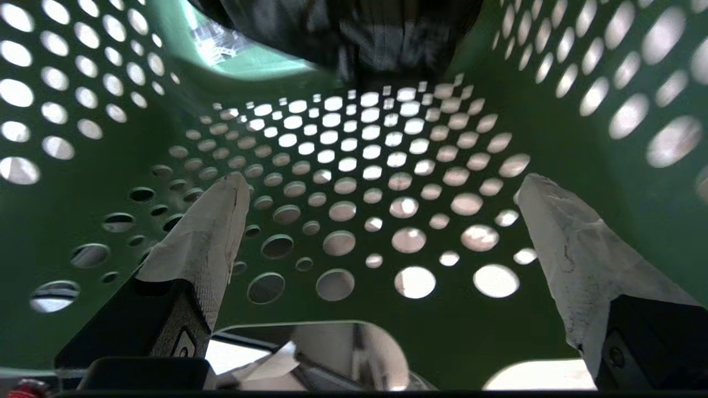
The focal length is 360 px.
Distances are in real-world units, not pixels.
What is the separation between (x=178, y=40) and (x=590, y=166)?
378mm

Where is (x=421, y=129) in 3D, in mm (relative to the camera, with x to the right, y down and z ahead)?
(59, -61, 320)

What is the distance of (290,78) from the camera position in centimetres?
38.8

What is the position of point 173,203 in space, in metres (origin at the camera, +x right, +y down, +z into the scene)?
(-0.136, 0.004, 0.273)

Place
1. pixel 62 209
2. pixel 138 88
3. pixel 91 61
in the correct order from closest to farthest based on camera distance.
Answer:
pixel 62 209, pixel 91 61, pixel 138 88

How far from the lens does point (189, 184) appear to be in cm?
29.3

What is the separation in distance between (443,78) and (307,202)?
0.624ft

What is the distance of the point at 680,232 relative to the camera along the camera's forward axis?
0.155 metres

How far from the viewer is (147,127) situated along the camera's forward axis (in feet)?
1.066

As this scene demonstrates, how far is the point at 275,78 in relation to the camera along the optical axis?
39.1 cm

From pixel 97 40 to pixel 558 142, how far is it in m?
0.358

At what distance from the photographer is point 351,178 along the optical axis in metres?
0.276

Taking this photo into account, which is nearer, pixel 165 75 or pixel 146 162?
pixel 146 162

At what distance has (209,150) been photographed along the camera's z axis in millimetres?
335

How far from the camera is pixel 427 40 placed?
12.24 inches

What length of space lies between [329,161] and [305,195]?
4.6cm

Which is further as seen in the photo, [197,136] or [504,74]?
[197,136]
